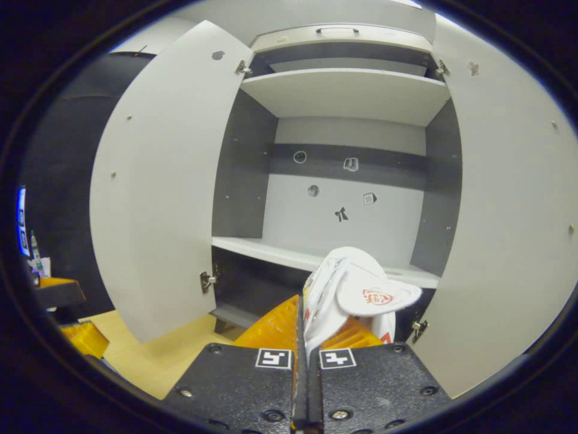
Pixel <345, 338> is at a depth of 0.08 m.
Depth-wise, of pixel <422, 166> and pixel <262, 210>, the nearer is pixel <422, 166>.
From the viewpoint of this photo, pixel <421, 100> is 0.30 m away.
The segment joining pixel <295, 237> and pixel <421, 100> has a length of 0.59 m.
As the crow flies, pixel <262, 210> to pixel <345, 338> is 0.57 m.
